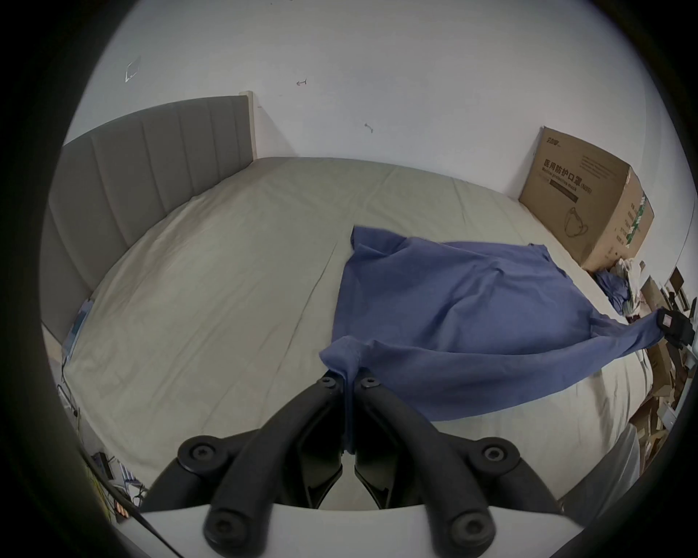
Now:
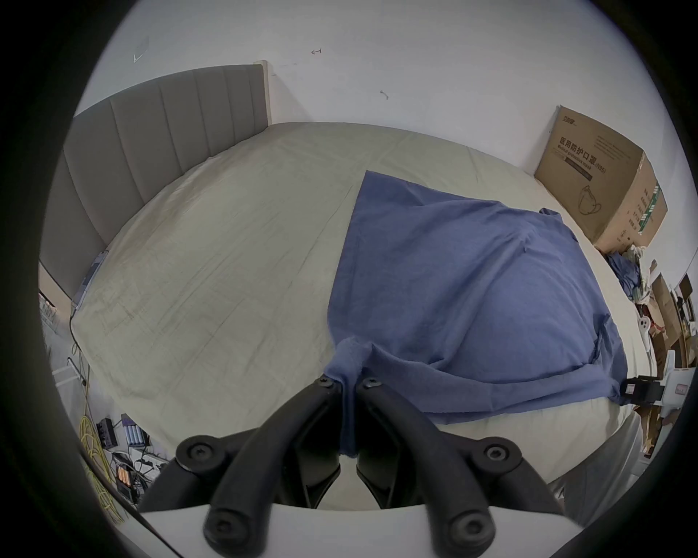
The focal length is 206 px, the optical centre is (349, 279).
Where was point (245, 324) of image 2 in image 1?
[238, 410]
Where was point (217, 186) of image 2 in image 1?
[199, 237]
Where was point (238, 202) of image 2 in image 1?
[220, 262]
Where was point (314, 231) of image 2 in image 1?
[299, 304]
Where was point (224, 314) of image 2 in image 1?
[217, 399]
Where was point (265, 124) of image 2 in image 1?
[250, 158]
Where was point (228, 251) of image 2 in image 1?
[213, 325]
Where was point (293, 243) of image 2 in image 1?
[278, 320]
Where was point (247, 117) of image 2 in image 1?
[232, 152]
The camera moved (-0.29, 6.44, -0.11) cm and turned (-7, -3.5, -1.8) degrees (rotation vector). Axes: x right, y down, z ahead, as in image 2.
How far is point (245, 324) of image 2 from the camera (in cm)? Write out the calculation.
Match in image 1: (238, 410)
Lens distortion: too large to triangulate
Depth ≈ 18.4 cm
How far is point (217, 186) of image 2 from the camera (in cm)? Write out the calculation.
Match in image 1: (199, 237)
Lens distortion: too large to triangulate
Depth ≈ 37.1 cm
